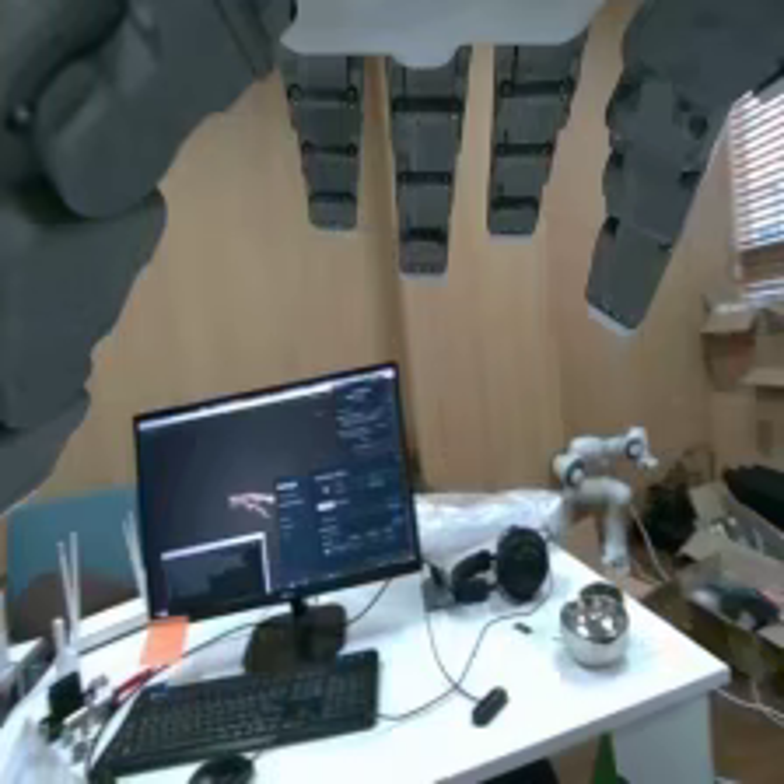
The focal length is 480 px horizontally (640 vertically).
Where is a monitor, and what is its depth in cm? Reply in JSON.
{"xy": [278, 495], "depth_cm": 96.6}
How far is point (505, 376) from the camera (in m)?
2.54
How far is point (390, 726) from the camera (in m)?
0.72
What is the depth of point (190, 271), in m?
2.58
